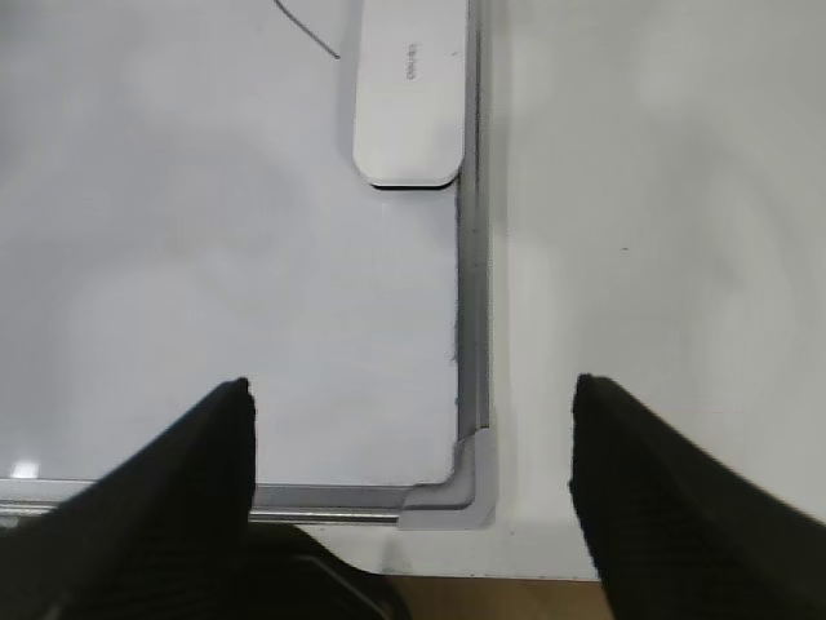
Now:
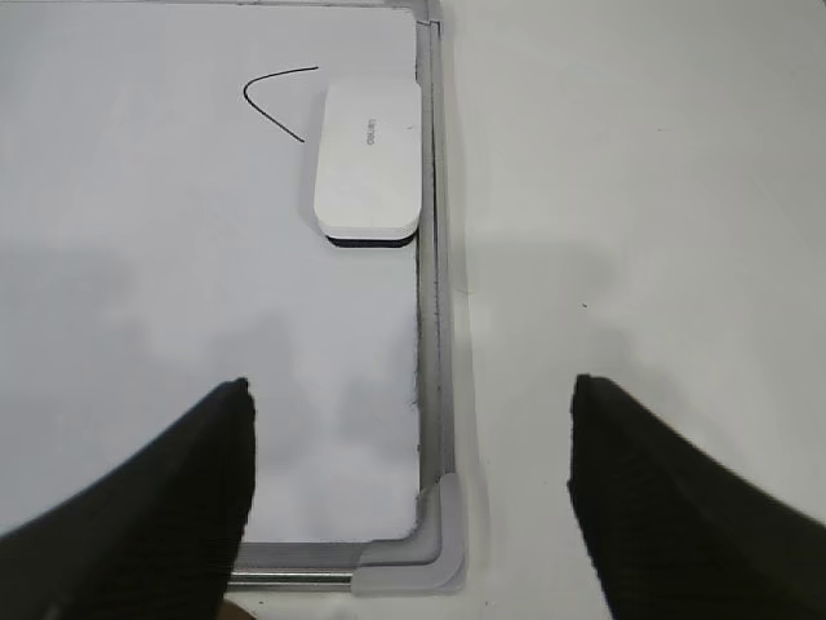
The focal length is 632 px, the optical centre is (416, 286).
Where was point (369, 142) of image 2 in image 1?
[410, 76]
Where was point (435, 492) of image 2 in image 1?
[470, 445]
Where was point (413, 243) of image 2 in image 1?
[454, 185]
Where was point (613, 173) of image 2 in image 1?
[671, 98]
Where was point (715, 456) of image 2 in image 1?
[732, 413]
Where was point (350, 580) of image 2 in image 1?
[397, 520]
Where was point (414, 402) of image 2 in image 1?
[453, 358]
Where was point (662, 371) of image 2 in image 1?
[694, 327]
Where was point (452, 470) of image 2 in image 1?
[486, 425]
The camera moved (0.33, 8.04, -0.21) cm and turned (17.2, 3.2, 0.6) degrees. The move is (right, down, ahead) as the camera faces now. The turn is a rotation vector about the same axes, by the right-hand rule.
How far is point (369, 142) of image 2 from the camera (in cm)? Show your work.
Same point in image 1: (410, 76)
Lens distortion: small
Corrected for the turn = (410, 76) rotated by (-17.2, -3.2, -0.6) degrees = (374, 273)
Parallax in y = 273 - 142 = 131 px
Pixels from centre = 273 - 286 = -13 px
Depth = (focal length * move down - pixels from centre * move ahead) / parallax = (632 * 8.04 - (-13) * (-0.21)) / 131 = (5081.28 - 2.73) / 131 = 5078.55 / 131 = 38.8 cm
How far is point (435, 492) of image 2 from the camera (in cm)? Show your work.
Same point in image 1: (470, 445)
Lens distortion: small
Corrected for the turn = (470, 445) rotated by (-17.2, -3.2, -0.6) degrees = (442, 669)
Parallax in y = 669 - 492 = 177 px
Pixels from centre = 669 - 286 = 383 px
Depth = (focal length * move down - pixels from centre * move ahead) / parallax = (632 * 8.04 - 383 * (-0.21)) / 177 = (5081.28 - (-80.43)) / 177 = 5161.71 / 177 = 29.2 cm
